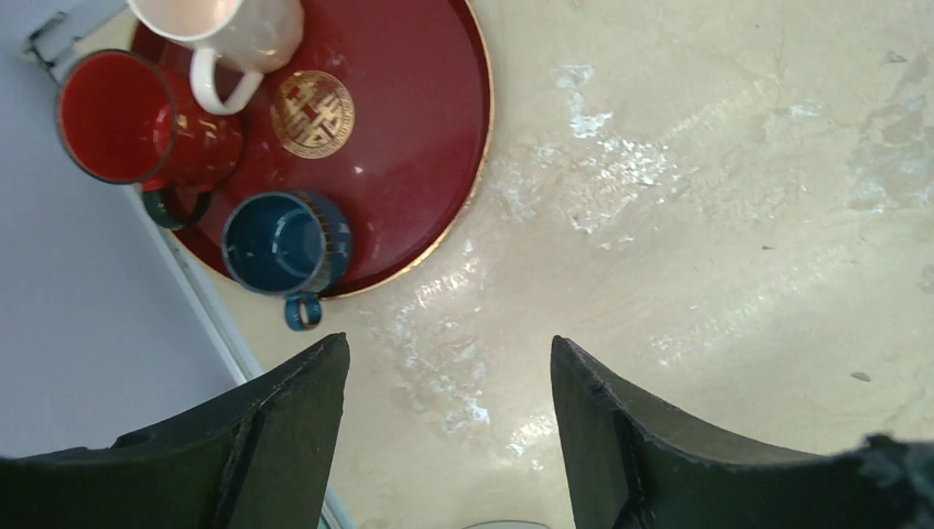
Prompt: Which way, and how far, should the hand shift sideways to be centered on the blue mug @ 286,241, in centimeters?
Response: Left: 14.7 cm

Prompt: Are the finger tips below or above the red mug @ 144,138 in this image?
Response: Below

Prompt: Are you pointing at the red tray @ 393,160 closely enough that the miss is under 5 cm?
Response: No

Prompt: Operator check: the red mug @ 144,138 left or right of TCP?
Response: Left

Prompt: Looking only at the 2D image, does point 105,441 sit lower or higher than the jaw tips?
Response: Lower

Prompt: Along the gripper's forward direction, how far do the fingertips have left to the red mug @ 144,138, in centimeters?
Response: 24.0 cm

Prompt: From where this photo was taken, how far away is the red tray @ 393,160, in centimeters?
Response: 38.2 cm

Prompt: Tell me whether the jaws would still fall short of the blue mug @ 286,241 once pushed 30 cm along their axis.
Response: No

